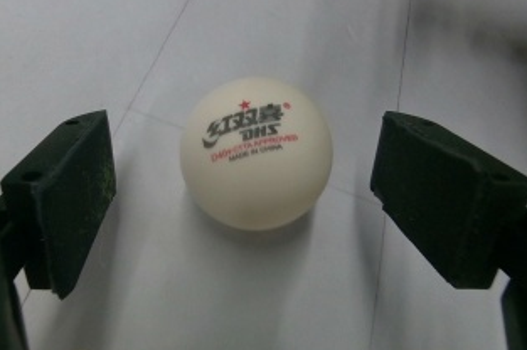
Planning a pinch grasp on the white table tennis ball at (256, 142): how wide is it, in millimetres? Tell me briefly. The white table tennis ball at (256, 142) has a width of 36 mm.
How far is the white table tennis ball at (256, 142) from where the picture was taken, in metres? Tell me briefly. The white table tennis ball at (256, 142) appears at a camera distance of 0.078 m.
